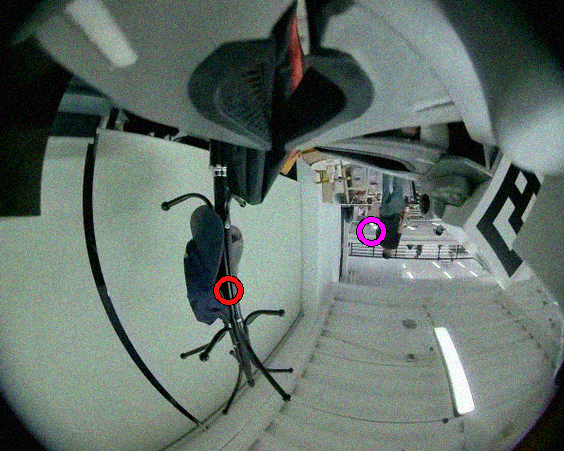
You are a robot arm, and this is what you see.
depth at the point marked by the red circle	30.5 cm
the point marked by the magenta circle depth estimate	711.5 cm
